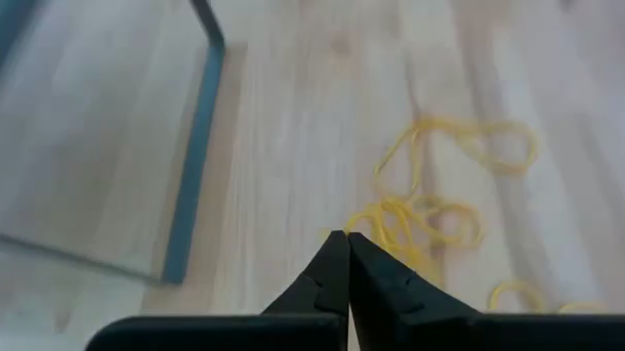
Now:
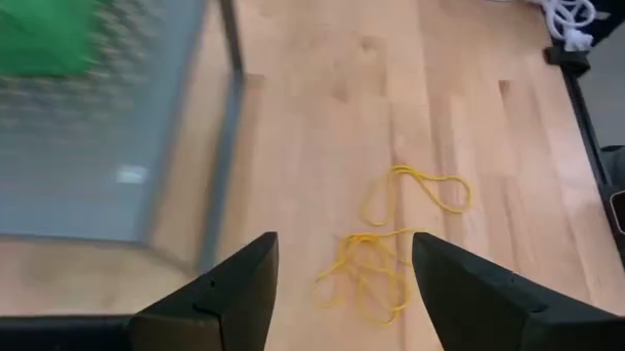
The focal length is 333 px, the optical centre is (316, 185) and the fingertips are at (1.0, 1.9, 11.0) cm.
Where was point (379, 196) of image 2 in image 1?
[399, 161]
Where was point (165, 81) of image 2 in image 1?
out of view
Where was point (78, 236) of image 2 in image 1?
out of view
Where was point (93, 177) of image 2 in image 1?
out of view
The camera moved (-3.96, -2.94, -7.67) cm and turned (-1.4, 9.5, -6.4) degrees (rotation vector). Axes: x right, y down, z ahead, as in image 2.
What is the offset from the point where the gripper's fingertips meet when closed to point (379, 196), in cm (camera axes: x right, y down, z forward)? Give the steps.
In image 1: (399, 161)
Lens distortion: small
Corrected for the turn = (399, 161) rotated by (1.4, -9.5, 6.4) degrees = (345, 160)
Disparity in y = 160 - 196 = -36 px
Pixels from centre = 160 - 185 = -25 px
Depth = (focal length * move down - pixels from centre * move ahead) / disparity = (333 * (-2.94) - (-25) * (-7.67)) / (-36) = (-979.02 - 191.75) / (-36) = -1170.77 / (-36) = 32.5 cm
Right of the camera = (x - centre x) * depth / focal length = (379 - 316) * 32.5 / 333 = 6.1 cm
Down from the camera = (y - centre y) * depth / focal length = (196 - 185) * 32.5 / 333 = 1.1 cm
Offset = (right, down, depth) - fingertips = (6.1, 1.1, 32.5) - (1.0, 1.9, 11.0) = (5.1, -0.8, 21.5) cm
Between the fingers? no
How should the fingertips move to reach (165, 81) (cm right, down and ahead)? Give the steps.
In image 1: out of view, so can't triangulate
Depth by eye ≈ 16.0 cm
Right of the camera = (x - centre x) * depth / focal length = (165 - 316) * 16.0 / 333 = -7.3 cm
Down from the camera = (y - centre y) * depth / focal length = (81 - 185) * 16.0 / 333 = -5.0 cm
Offset = (right, down, depth) - fingertips = (-7.3, -5.0, 16.0) - (1.0, 1.9, 11.0) = (-8.3, -6.9, 5.0) cm
Between the fingers? no
